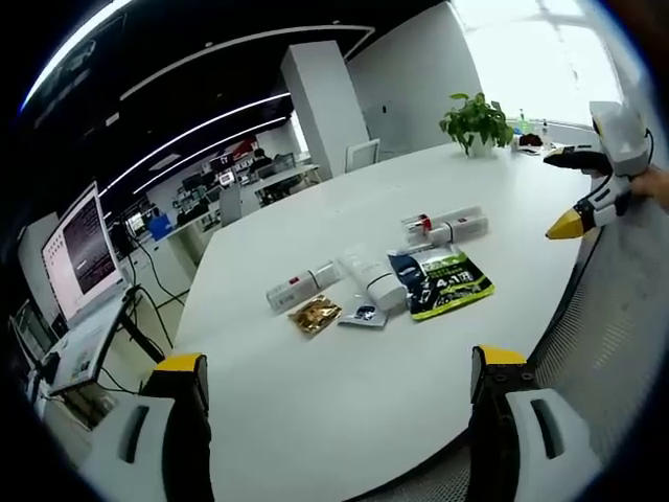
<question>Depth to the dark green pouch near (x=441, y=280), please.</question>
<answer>Approximately 27.5 cm</answer>
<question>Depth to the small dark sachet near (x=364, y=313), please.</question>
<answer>Approximately 27.5 cm</answer>
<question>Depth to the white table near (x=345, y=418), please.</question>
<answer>Approximately 16.1 cm</answer>
